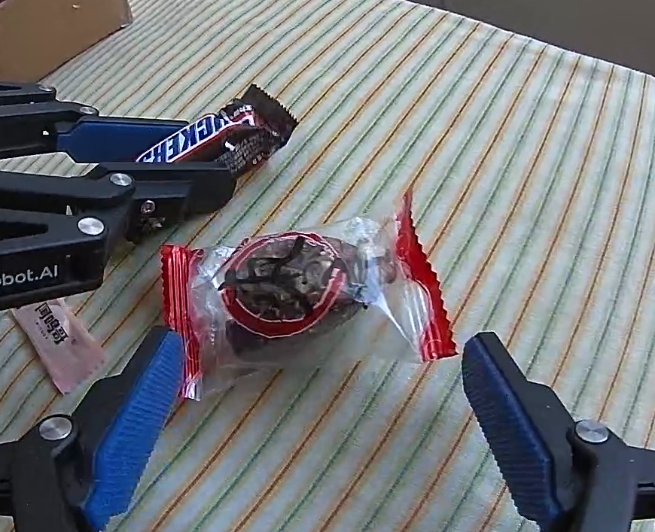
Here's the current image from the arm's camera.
**Question:** Let me know how far beyond pixel (269, 480) pixel (199, 229) sits along the viewing direction. Report lengths in m.
**Answer:** 0.045 meters

**Question:** What distance is pixel (299, 205) from the camera at, in m?
**Answer:** 0.168 meters

**Question:** Which one's nearer, pixel (478, 450) or pixel (283, 142)?
**Answer:** pixel (478, 450)

